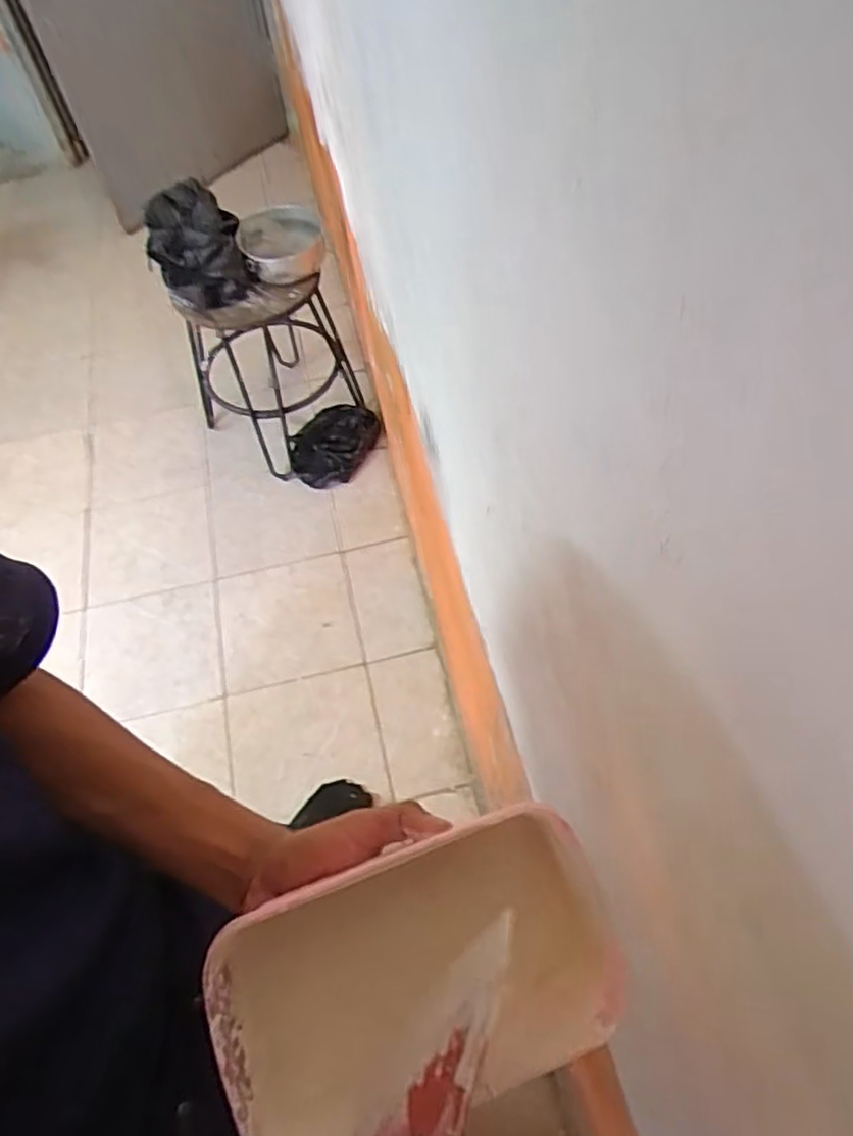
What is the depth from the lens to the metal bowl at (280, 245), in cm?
154.4
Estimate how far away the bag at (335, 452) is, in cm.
188.1
